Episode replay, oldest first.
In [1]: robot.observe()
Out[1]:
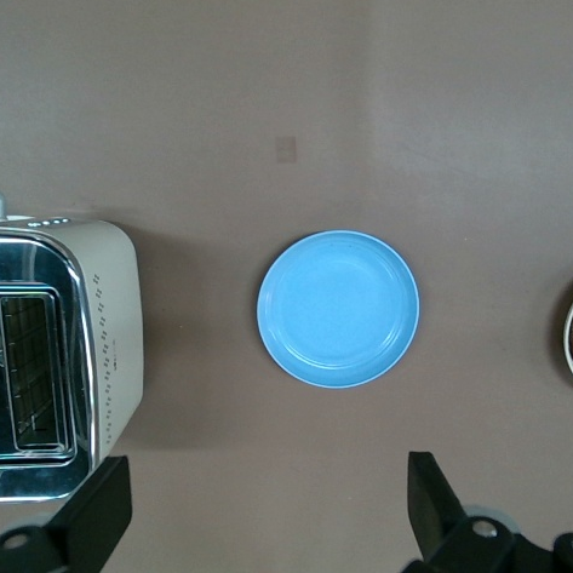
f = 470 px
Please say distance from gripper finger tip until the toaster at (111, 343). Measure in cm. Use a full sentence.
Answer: The distance separating the toaster at (111, 343) from the fingertips is 33.0 centimetres.
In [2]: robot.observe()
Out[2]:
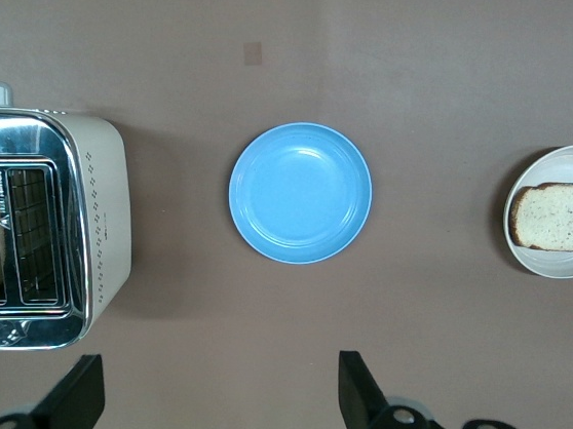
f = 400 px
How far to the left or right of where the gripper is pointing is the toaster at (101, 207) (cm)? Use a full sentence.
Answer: The horizontal offset in the image from the tool tip to the toaster at (101, 207) is 15.2 centimetres left.
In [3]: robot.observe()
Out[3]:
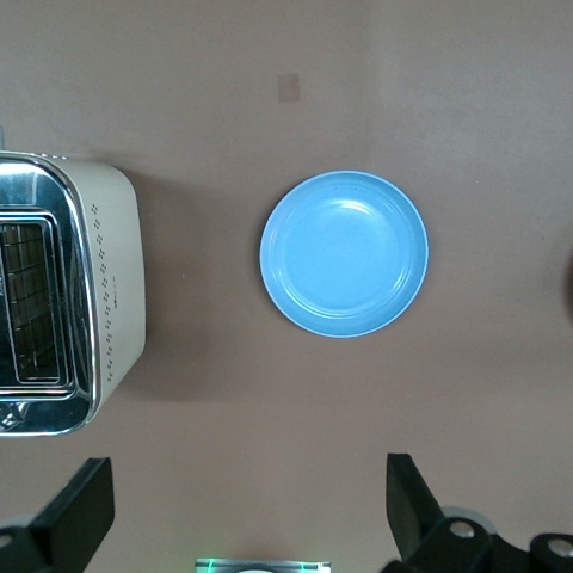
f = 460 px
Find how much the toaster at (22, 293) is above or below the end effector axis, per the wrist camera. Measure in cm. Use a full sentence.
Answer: Viewed through the wrist-mounted camera, the toaster at (22, 293) is displaced vertically from the gripper's boresight by 3.8 centimetres up.
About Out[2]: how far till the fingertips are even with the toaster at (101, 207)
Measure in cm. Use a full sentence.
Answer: Only counting the approach direction, the toaster at (101, 207) is forward of the fingertip plane by 27.8 centimetres.
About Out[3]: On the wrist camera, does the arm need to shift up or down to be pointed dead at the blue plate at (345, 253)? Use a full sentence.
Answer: To line up on the blue plate at (345, 253), the camera view shows the gripper should go up.
